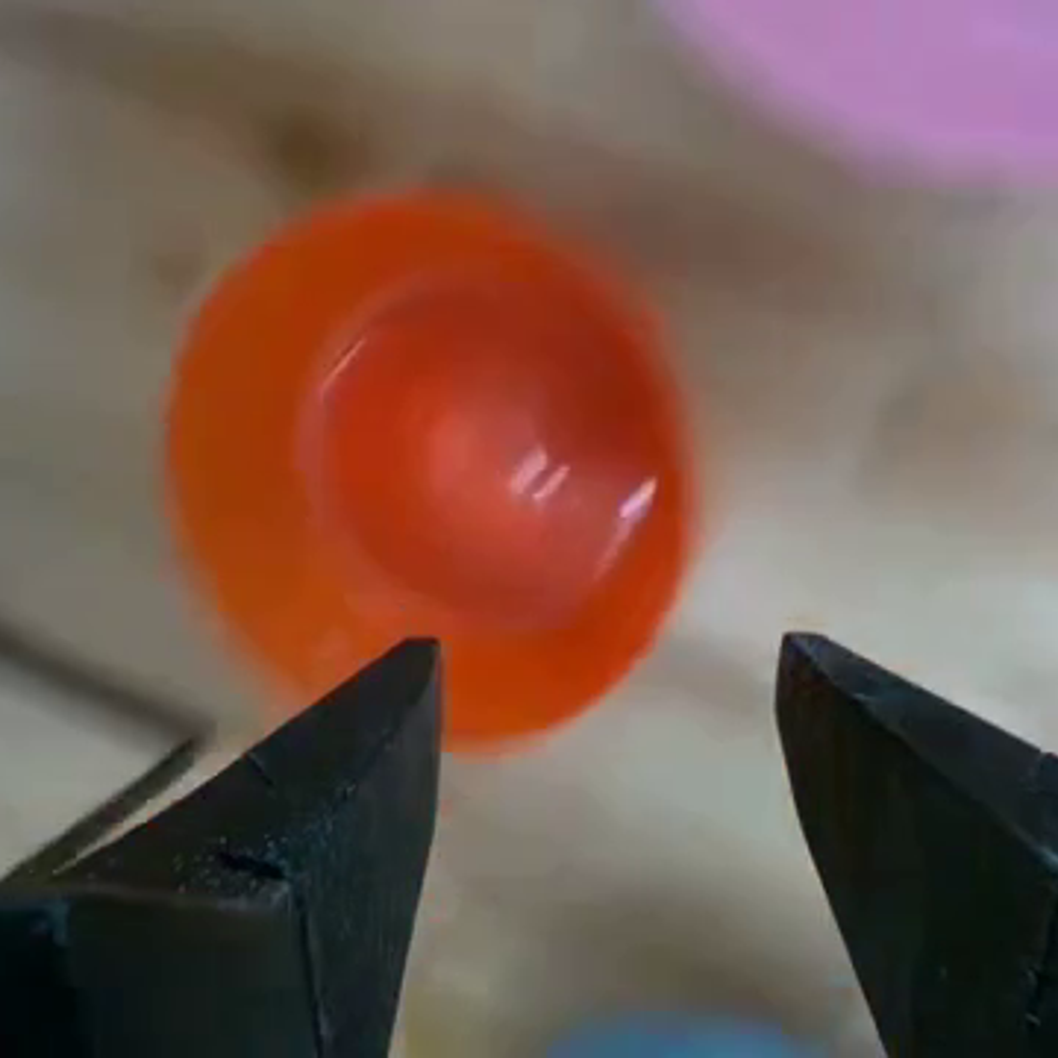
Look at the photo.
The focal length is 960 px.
the orange bowl @ (430, 456) real width (cm): 12.9
the orange bowl @ (430, 456) camera distance (cm): 25.1
